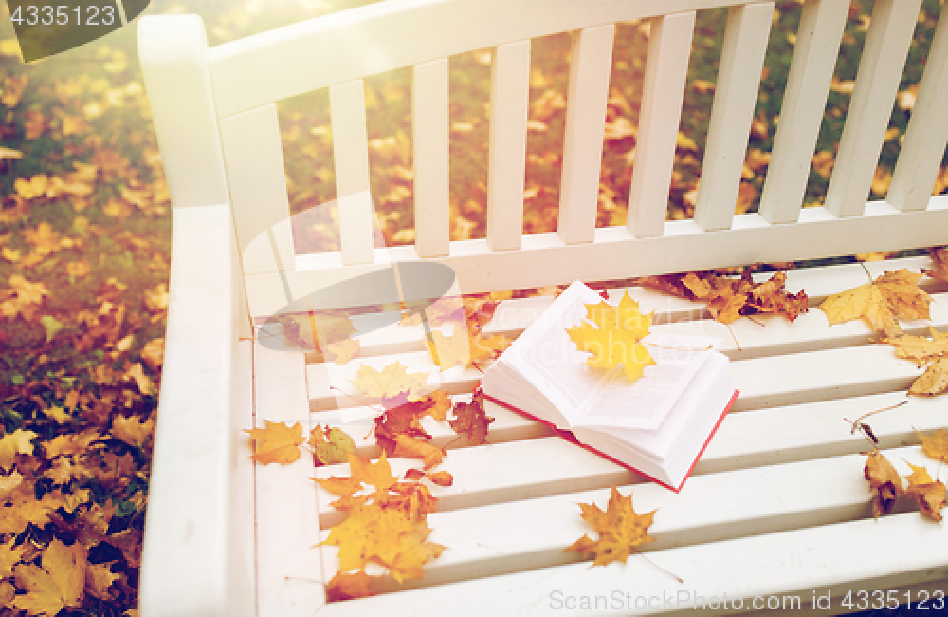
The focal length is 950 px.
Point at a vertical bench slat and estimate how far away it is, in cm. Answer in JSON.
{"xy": [658, 122], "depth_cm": 106.1}
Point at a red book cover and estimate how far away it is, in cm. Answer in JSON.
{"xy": [615, 460], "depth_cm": 95.1}
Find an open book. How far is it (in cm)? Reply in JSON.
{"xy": [609, 399], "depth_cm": 96.8}
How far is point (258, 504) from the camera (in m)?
0.898
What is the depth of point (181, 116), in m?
0.927
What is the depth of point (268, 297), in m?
1.095
